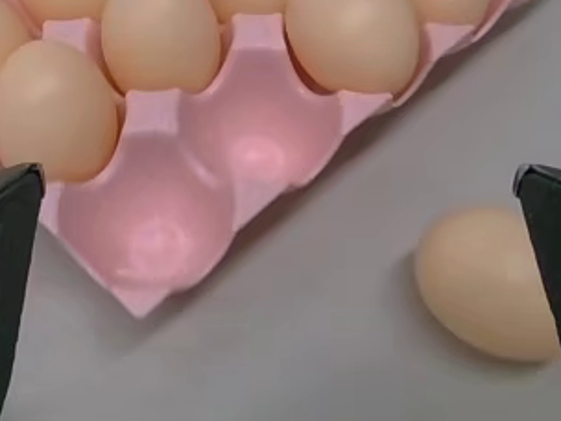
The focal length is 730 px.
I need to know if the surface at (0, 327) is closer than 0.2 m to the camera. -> Yes.
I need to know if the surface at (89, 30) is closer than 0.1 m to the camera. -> No.
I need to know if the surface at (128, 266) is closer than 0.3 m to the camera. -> Yes.
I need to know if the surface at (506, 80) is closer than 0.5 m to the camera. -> Yes.
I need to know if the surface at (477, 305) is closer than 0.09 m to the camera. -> No.
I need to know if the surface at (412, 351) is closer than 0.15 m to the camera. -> No.
